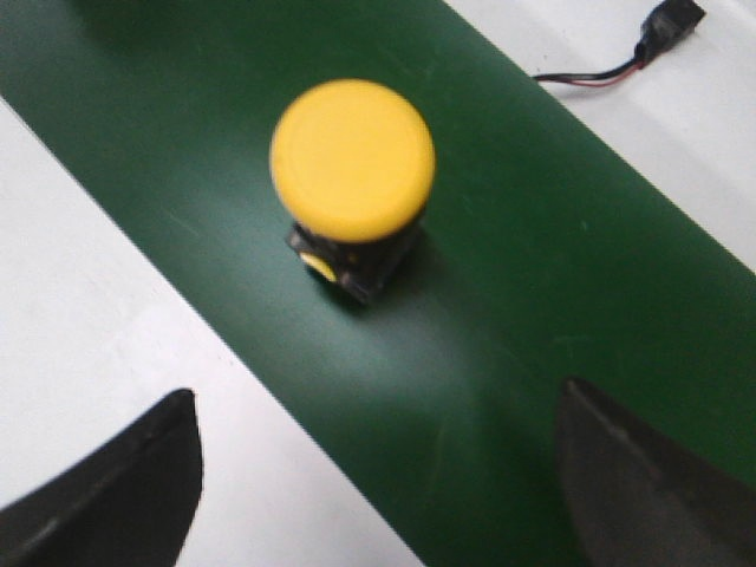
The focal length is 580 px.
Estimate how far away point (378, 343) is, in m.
0.199
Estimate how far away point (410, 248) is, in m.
0.205
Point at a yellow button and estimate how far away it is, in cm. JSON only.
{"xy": [352, 158], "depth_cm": 11.7}
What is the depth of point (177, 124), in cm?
21.9
